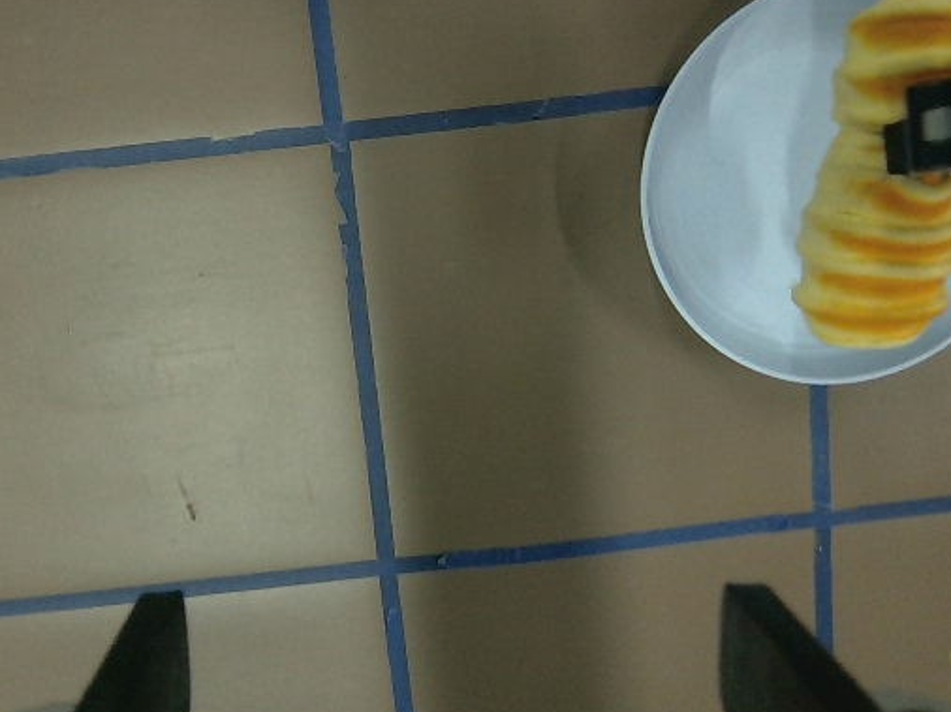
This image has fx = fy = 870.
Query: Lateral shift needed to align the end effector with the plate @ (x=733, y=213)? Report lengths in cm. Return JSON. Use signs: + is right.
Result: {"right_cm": 16.7}
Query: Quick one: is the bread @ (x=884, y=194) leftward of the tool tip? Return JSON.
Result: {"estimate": false}
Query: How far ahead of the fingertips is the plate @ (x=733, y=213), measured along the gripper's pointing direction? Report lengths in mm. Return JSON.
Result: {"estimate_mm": 299}
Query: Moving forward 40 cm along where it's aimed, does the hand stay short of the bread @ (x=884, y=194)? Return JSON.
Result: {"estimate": false}
